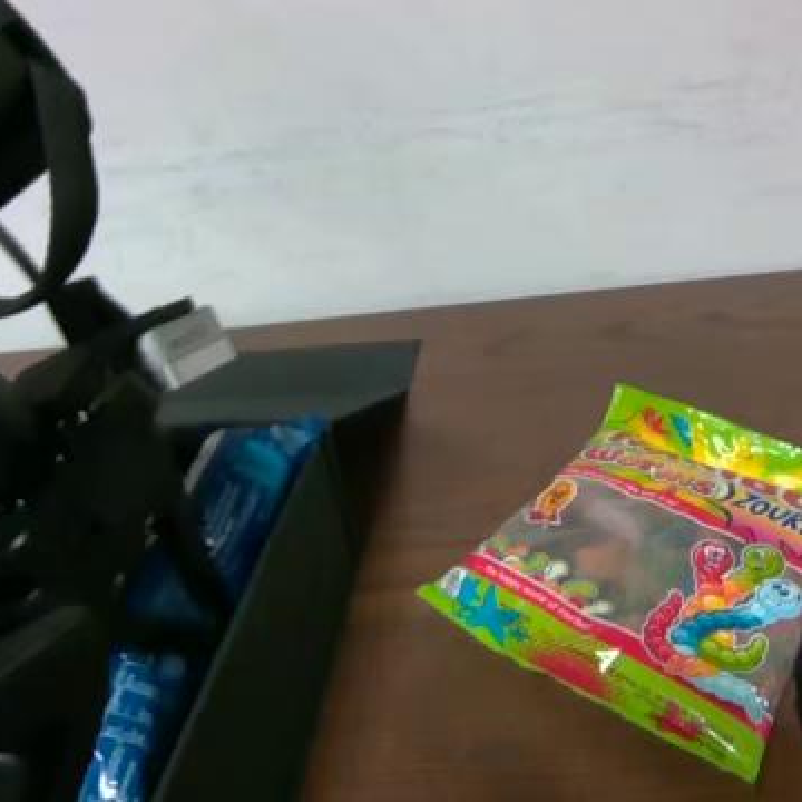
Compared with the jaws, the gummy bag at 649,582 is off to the right.
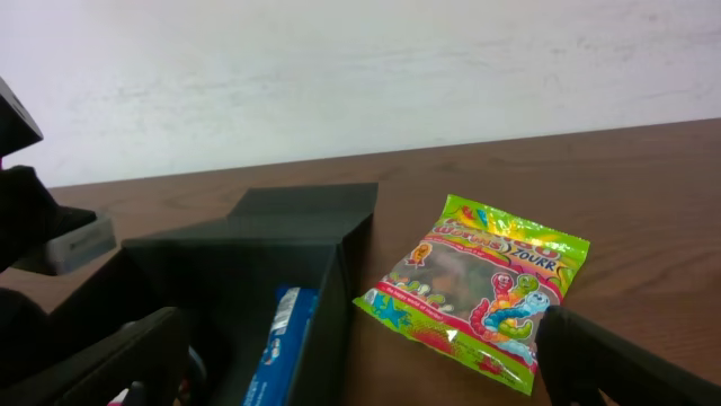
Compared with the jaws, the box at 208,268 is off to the left.
